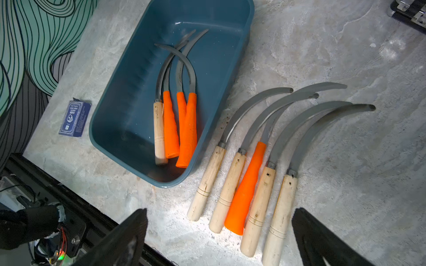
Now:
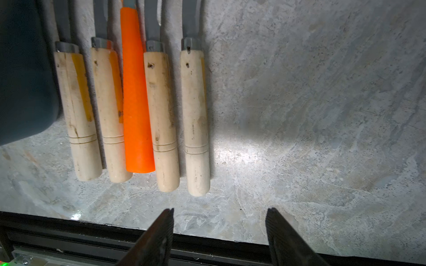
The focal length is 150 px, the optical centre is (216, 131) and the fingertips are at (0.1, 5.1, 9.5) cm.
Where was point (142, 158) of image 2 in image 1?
[239, 223]
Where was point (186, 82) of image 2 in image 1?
[286, 191]
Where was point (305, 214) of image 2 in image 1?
out of view
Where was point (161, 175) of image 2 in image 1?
[249, 241]
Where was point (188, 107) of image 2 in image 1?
[283, 205]
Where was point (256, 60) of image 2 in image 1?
[327, 194]
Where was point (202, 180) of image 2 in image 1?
[278, 258]
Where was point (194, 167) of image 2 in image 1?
[275, 246]
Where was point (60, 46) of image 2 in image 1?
[222, 145]
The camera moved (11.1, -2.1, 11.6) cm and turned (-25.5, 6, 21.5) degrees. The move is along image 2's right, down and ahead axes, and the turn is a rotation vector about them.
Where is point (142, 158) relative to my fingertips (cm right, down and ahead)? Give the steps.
In image 1: (239, 223)
Lens distortion: small
Without the rotation = (239, 223) rotated by (25.5, -6, -21.5) degrees = (237, 138)
Parallax in x = 237 - 142 = 95 px
Pixels from centre = 237 - 216 = 21 px
Depth = (focal length × move right - pixels from centre × move ahead) / parallax = (150 × 11.1 - 21 × 11.6) / 95 = (1665 - 243.6) / 95 = 1421.4 / 95 = 15.0 cm
Right of the camera ≈ -7.4 cm
Down from the camera ≈ 2.5 cm
Offset = (right, down, depth) - fingertips = (-7.4, 2.5, 15.0) - (0.1, 5.1, 9.5) = (-7.5, -2.6, 5.5) cm
Is that point where the fingertips would close? no
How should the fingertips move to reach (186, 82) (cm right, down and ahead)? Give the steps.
In image 1: (286, 191)
Lens distortion: small
Without the rotation = (286, 191) rotated by (25.5, -6, -21.5) degrees = (269, 97)
Parallax in x = 269 - 186 = 83 px
Pixels from centre = 269 - 216 = 53 px
Depth = (focal length × move right - pixels from centre × move ahead) / parallax = (150 × 11.1 - 53 × 11.6) / 83 = (1665 - 614.8) / 83 = 1050.2 / 83 = 12.7 cm
Right of the camera ≈ -2.5 cm
Down from the camera ≈ -3.9 cm
Offset = (right, down, depth) - fingertips = (-2.5, -3.9, 12.7) - (0.1, 5.1, 9.5) = (-2.6, -9.0, 3.2) cm
Is that point where the fingertips would close? no
